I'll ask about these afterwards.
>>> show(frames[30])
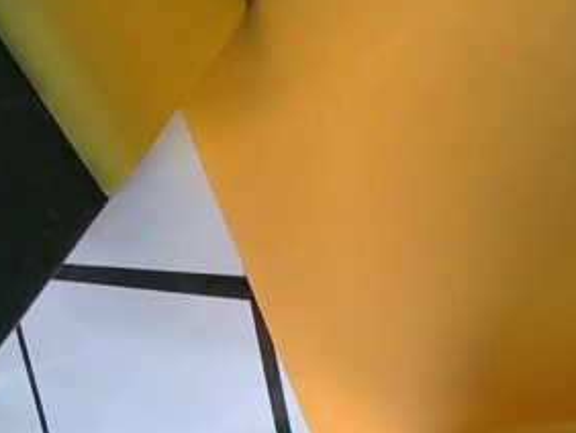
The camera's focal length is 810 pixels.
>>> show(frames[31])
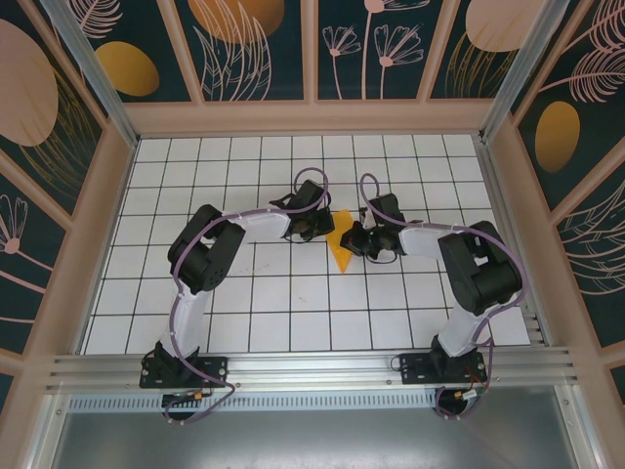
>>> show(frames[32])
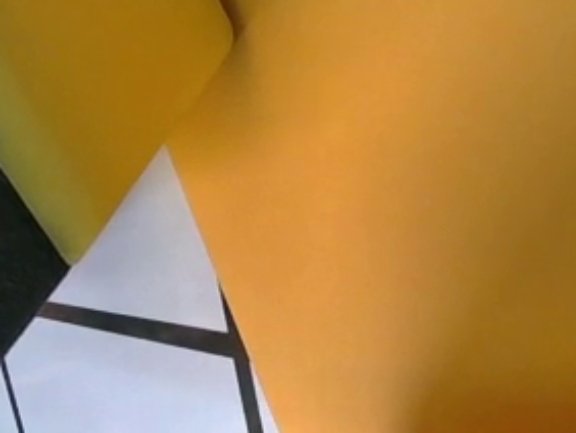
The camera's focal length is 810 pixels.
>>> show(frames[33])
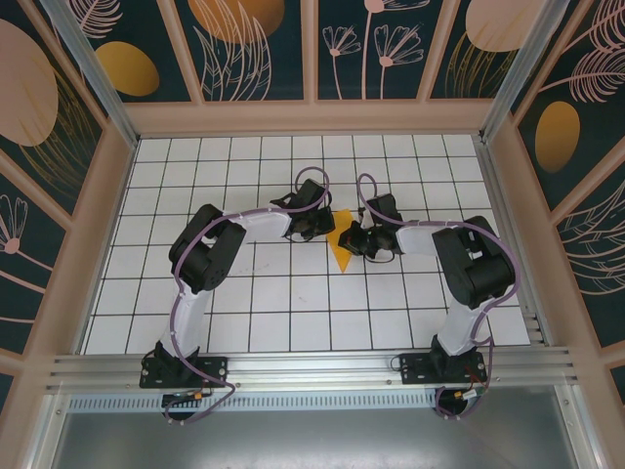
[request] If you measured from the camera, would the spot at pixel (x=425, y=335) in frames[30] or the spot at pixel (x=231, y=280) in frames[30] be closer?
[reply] Should be the spot at pixel (x=425, y=335) in frames[30].
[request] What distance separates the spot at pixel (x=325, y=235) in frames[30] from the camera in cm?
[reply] The camera is 11.2 cm from the spot at pixel (x=325, y=235) in frames[30].
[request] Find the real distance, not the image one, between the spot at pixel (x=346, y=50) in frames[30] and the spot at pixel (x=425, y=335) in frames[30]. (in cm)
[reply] roughly 3.8 cm
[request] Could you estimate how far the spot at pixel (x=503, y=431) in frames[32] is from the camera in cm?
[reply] The depth is 8.5 cm.
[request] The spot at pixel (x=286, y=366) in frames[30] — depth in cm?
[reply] Close to 12.5 cm.
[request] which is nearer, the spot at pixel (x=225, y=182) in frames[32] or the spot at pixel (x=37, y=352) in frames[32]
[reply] The spot at pixel (x=225, y=182) in frames[32] is nearer.
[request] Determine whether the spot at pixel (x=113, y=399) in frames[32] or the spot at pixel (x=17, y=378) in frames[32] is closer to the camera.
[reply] The spot at pixel (x=113, y=399) in frames[32] is closest.
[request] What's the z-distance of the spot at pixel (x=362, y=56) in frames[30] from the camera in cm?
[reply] The depth is 10.0 cm.
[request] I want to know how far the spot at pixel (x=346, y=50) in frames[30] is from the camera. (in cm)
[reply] 10.1 cm.
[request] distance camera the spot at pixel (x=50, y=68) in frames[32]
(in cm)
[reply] Estimated at 7.8 cm.
